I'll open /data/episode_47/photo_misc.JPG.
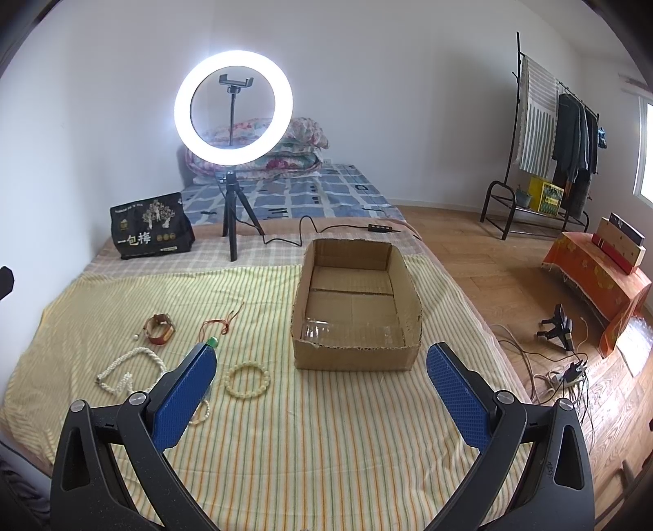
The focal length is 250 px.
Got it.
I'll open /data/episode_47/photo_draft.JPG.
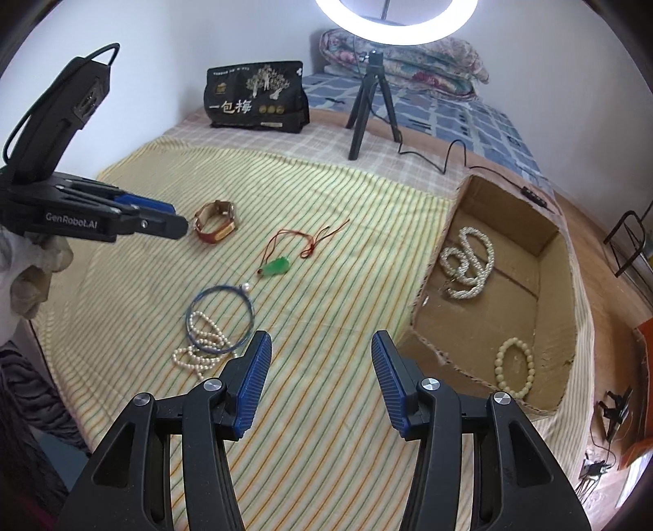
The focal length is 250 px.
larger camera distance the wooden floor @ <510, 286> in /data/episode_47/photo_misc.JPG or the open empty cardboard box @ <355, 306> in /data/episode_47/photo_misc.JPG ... the wooden floor
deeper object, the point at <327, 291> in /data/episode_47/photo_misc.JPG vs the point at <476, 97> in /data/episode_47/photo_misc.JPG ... the point at <476, 97> in /data/episode_47/photo_misc.JPG
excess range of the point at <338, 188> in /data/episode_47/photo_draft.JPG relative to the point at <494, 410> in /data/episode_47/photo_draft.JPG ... 0.272m
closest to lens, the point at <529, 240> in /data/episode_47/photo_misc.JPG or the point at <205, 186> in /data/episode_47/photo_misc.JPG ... the point at <205, 186> in /data/episode_47/photo_misc.JPG
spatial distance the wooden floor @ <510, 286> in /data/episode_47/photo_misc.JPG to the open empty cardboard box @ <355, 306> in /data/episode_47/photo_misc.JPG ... 1.086m
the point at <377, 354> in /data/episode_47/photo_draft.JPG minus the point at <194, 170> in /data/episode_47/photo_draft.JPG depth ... -0.255m
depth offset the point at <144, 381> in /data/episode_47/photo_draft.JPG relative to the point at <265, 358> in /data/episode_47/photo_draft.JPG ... 0.071m
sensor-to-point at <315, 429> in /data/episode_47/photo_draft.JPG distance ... 0.167m
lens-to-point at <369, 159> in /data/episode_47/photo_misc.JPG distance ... 1.653m
